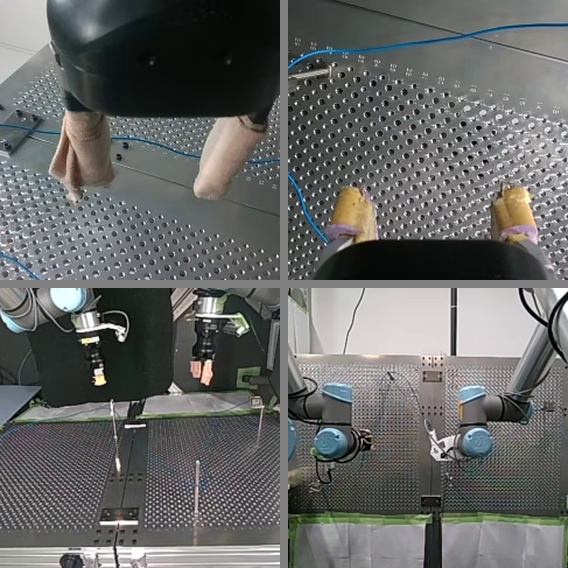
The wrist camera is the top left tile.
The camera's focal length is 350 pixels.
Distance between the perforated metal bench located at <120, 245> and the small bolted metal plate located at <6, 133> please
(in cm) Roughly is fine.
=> About 28 centimetres.
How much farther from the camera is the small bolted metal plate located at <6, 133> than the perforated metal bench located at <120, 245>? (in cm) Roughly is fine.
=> About 13 centimetres.
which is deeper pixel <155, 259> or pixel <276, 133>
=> Pixel <276, 133>.
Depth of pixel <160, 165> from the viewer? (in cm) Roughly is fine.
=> About 57 centimetres.
